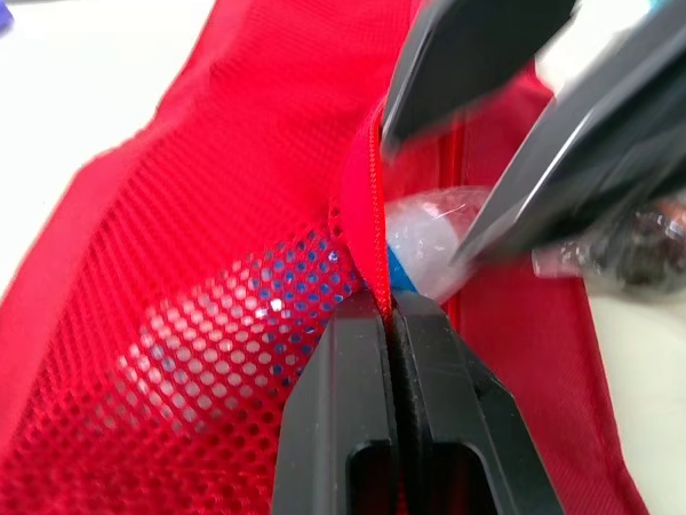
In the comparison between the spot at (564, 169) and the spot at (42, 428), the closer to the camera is the spot at (564, 169).
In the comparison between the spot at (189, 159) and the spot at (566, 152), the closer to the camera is the spot at (566, 152).
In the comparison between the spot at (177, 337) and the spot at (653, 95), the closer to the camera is the spot at (653, 95).
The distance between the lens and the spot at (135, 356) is 0.098 m.
